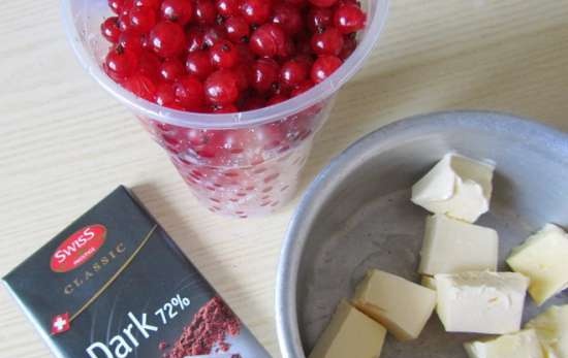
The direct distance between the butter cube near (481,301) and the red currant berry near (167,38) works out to 14.3 cm.
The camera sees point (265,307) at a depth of 34.1 cm.
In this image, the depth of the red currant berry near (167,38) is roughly 30.3 cm.
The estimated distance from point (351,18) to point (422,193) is 7.7 cm.
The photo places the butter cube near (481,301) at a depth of 32.6 cm.
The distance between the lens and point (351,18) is 30.6 cm.
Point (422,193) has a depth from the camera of 34.5 cm.
